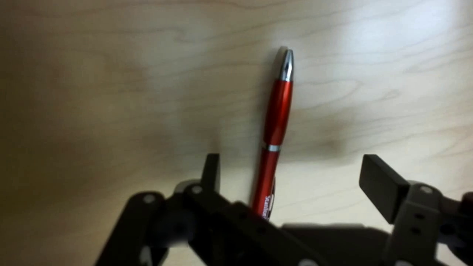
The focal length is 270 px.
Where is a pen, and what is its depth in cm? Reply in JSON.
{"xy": [277, 110], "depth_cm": 15.1}
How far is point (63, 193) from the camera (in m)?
0.173
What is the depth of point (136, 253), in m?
0.081
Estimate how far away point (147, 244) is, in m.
0.087
